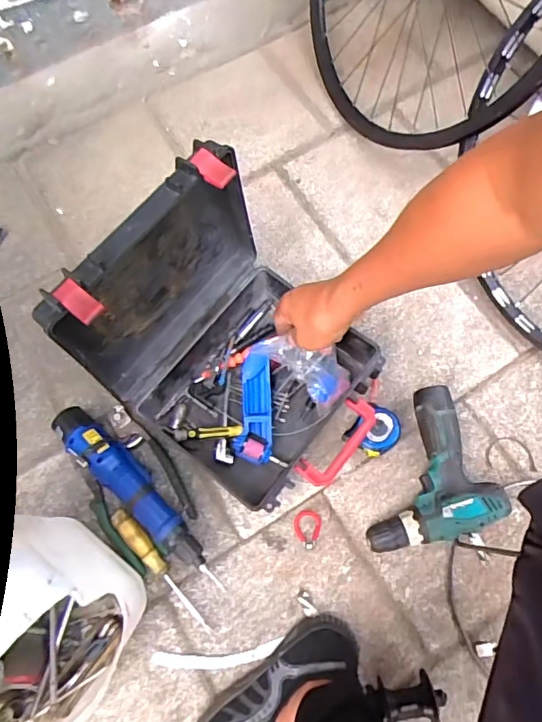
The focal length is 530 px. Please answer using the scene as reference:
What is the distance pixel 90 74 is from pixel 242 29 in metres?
0.300

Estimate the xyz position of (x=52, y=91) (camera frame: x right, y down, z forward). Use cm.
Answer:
(-38.0, -46.9, 92.6)

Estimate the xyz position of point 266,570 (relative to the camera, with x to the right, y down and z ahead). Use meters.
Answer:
(-0.006, 0.279, 0.710)

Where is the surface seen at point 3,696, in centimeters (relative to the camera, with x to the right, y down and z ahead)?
(-31.3, 39.3, 62.2)

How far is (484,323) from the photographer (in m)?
0.829

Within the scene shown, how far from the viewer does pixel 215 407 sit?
0.768 m

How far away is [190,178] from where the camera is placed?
0.551 meters

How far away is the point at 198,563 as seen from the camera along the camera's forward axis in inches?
26.50

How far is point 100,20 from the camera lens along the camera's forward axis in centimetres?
91.0

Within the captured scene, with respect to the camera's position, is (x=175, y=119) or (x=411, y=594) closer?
(x=411, y=594)

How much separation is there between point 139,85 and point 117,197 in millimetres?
227

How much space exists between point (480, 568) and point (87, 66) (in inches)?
40.46

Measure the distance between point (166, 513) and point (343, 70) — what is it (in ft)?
2.672

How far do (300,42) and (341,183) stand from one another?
0.313m

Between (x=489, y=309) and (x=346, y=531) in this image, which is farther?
(x=489, y=309)

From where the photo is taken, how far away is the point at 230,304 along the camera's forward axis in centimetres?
74.0

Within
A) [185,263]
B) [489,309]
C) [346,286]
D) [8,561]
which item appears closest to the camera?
[8,561]

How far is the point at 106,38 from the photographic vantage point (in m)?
0.938

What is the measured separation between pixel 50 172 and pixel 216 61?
37.0 cm

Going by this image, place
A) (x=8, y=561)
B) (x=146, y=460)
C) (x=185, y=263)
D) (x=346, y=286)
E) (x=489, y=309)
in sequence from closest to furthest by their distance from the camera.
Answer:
(x=8, y=561)
(x=346, y=286)
(x=185, y=263)
(x=146, y=460)
(x=489, y=309)

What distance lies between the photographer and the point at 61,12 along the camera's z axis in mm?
868

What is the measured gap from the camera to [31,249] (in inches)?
33.94

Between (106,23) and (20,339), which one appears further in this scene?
(106,23)
